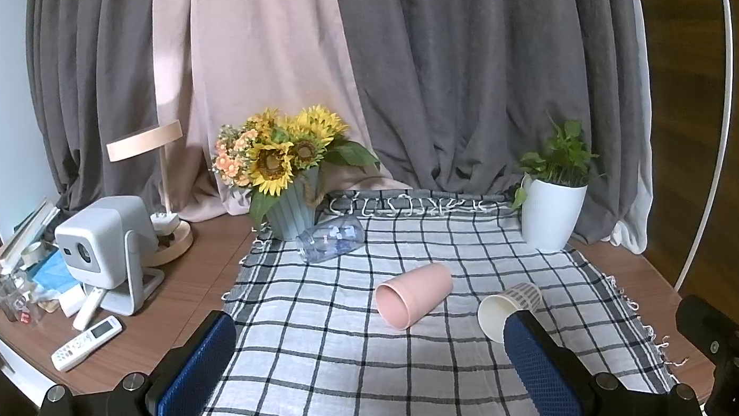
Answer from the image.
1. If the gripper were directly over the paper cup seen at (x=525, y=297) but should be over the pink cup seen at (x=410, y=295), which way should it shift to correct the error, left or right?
Left
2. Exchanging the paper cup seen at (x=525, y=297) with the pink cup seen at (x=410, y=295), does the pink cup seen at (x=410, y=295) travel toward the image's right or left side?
Right
